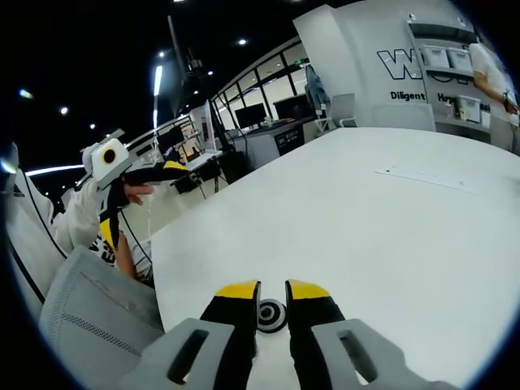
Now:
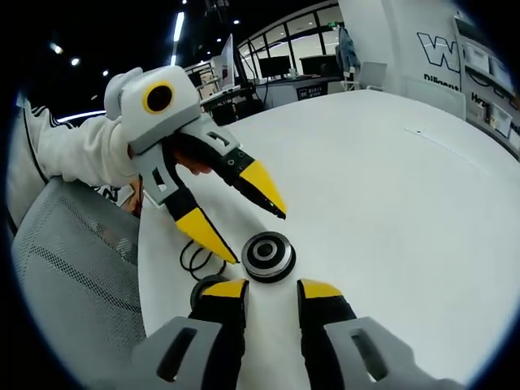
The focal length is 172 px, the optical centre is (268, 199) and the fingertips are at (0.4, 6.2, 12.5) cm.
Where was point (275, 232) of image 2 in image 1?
[271, 300]
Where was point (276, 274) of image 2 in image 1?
[275, 327]
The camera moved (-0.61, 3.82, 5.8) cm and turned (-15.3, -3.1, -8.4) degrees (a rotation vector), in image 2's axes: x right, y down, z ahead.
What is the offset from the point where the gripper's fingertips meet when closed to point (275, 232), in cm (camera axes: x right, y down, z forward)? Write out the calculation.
In image 1: (271, 300)
Lens distortion: too large to triangulate
Depth ≈ 14.3 cm
Right of the camera = (x − centre x) × depth / focal length = (275 − 268) × 14.3 / 172 = 0.6 cm
Down from the camera = (y − centre y) × depth / focal length = (232 − 199) × 14.3 / 172 = 2.7 cm
Offset = (right, down, depth) − fingertips = (0.6, 2.7, 14.3) − (0.4, 6.2, 12.5) = (0.2, -3.5, 1.8) cm
Between the fingers? no
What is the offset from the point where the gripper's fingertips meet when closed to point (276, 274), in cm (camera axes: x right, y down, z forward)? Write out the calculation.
In image 1: (275, 327)
Lens distortion: too large to triangulate
Depth ≈ 12.0 cm
Right of the camera ≈ 0.6 cm
Down from the camera ≈ 5.6 cm
Offset = (right, down, depth) − fingertips = (0.6, 5.6, 12.0) − (0.4, 6.2, 12.5) = (0.2, -0.6, -0.5) cm
Between the fingers? yes
